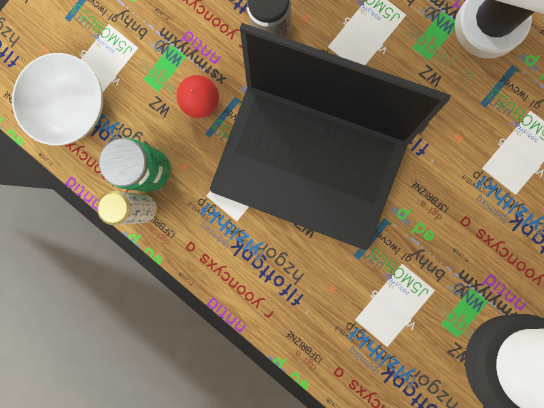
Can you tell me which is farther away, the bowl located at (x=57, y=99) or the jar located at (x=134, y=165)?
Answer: the bowl
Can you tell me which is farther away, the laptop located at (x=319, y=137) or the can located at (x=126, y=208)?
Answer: the laptop
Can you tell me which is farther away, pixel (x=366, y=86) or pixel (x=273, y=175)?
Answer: pixel (x=273, y=175)
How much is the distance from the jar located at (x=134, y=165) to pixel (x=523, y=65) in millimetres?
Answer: 686 millimetres
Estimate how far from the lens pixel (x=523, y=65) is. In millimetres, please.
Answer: 773 millimetres
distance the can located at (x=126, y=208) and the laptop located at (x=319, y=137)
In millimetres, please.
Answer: 349 millimetres
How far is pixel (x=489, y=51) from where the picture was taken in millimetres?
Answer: 746 millimetres
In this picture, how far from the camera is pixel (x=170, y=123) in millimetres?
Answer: 815 millimetres
